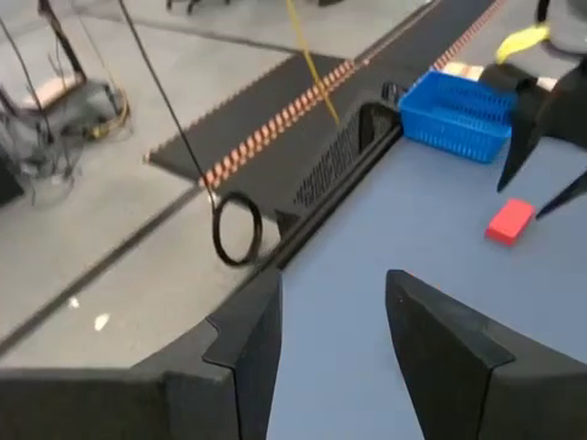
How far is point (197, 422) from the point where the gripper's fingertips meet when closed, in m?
0.068

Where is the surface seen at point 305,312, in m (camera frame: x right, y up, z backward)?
(0.012, -0.094, -0.402)

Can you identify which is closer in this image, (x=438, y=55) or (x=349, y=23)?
(x=438, y=55)

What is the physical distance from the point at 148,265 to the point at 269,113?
3.855 feet

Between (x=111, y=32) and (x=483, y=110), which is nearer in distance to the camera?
(x=483, y=110)

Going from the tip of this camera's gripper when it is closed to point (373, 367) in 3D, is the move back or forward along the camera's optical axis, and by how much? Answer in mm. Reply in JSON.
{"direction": "forward", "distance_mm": 244}

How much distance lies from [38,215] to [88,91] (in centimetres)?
100.1

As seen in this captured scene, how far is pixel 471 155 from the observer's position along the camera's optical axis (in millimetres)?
529

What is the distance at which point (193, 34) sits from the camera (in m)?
3.458

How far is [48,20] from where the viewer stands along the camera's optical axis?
2318mm

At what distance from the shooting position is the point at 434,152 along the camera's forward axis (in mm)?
559

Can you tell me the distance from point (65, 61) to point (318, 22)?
1981 mm

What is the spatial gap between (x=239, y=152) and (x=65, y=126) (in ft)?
3.988

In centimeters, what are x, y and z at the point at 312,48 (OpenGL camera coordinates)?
(14.4, 128.8, -297.1)

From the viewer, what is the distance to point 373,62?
2669 mm

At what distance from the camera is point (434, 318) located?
76 mm

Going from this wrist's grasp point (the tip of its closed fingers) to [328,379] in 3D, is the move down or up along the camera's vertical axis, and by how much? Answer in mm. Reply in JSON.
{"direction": "down", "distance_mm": 122}

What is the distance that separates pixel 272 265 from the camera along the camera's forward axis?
43.2 centimetres

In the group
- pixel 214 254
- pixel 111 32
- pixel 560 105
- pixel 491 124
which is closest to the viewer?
pixel 560 105

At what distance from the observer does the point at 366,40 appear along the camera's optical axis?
9.667ft

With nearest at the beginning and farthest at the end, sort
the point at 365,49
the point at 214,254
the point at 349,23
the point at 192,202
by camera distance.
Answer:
the point at 214,254 < the point at 192,202 < the point at 365,49 < the point at 349,23

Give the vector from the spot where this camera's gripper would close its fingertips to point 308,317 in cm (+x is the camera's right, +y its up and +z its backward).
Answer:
(0.4, -7.8, -28.9)

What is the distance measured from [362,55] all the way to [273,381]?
9.747 feet

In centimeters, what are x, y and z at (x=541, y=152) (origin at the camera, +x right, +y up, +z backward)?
(33.7, 9.2, -52.9)

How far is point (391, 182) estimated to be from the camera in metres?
0.525

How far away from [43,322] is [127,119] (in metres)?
1.477
